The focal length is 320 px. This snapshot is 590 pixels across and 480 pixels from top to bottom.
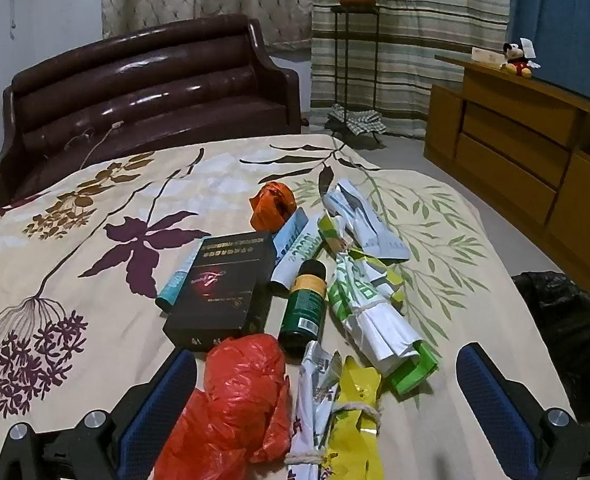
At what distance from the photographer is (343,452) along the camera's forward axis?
120 mm

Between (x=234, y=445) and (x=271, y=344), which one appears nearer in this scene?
(x=234, y=445)

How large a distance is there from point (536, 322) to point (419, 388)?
0.36 m

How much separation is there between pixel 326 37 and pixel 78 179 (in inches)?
84.39

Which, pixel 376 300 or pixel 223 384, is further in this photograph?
pixel 376 300

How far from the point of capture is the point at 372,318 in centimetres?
17.0

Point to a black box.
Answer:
(221,291)

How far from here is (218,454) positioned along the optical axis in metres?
0.11

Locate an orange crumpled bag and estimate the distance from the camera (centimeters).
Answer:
[272,204], 27.1 centimeters

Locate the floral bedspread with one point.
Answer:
(59, 243)

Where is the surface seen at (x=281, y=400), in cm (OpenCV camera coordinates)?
(-0.8, 7.8, 14.4)

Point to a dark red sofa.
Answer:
[153,86]

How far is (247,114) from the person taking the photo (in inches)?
69.19

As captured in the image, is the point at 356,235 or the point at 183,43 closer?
the point at 356,235

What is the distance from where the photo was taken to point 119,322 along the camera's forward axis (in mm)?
212

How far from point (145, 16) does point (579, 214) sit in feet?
9.55

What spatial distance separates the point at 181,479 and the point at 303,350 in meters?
0.10

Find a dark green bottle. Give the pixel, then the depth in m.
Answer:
(305, 308), 0.190 m

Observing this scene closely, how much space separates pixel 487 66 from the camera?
1.17 m

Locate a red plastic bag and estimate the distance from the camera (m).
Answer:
[226,423], 0.117 m

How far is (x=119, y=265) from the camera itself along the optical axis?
26.5 cm

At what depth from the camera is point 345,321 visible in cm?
19.1

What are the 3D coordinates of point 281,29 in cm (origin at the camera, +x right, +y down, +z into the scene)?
(-14.2, -162.1, 209.8)
